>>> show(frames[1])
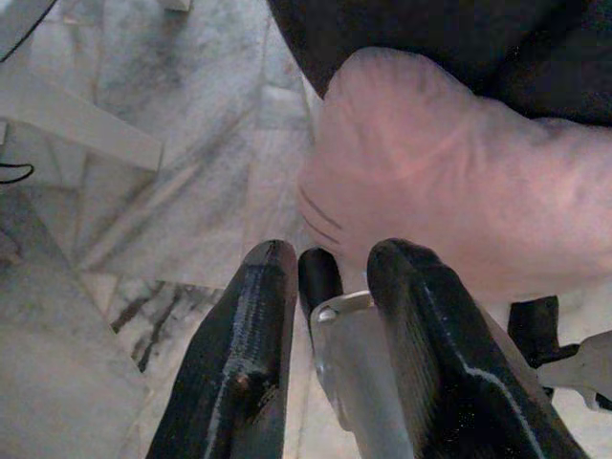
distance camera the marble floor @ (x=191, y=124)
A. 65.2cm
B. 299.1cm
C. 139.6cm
A

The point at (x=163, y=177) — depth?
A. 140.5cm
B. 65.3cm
B

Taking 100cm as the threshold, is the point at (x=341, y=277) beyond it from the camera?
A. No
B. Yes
A

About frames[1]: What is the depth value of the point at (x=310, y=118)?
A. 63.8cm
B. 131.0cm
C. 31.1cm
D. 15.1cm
A

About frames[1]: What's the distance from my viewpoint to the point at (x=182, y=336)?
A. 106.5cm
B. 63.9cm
B

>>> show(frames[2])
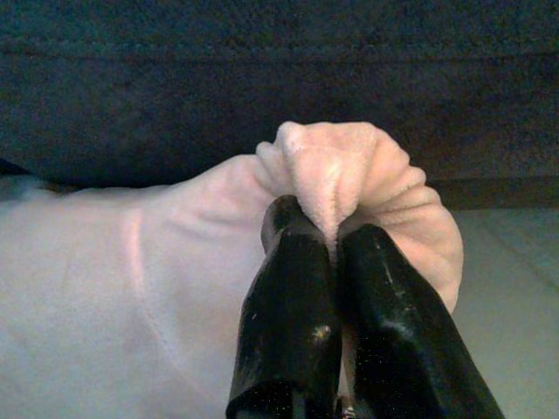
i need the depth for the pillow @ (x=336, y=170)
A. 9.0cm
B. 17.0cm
A

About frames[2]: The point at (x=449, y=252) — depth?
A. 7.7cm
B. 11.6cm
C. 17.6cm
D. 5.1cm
B

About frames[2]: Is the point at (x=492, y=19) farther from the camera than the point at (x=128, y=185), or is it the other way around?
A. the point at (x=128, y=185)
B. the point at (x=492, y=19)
A

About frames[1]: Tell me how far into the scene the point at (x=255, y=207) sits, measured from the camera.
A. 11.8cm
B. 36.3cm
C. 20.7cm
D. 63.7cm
D

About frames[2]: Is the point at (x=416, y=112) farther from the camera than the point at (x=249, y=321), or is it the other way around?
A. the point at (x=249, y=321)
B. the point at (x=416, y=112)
B

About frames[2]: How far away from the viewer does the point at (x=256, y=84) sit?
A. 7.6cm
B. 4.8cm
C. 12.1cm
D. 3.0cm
C

